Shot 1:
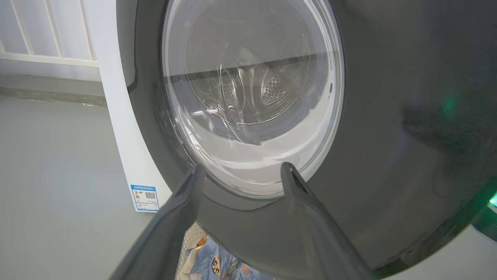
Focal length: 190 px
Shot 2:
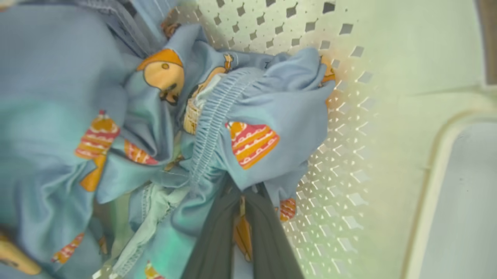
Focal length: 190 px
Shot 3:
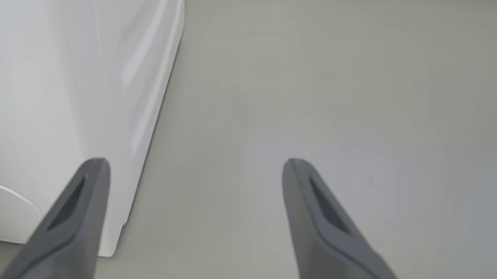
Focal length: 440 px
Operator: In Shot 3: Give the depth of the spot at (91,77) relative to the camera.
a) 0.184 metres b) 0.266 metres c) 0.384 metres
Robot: b)
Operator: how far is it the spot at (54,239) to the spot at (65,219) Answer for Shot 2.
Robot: 0.010 metres.
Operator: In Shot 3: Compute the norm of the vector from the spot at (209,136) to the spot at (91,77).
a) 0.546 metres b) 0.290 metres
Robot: b)
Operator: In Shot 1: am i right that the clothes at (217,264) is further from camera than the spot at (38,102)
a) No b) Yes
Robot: a)
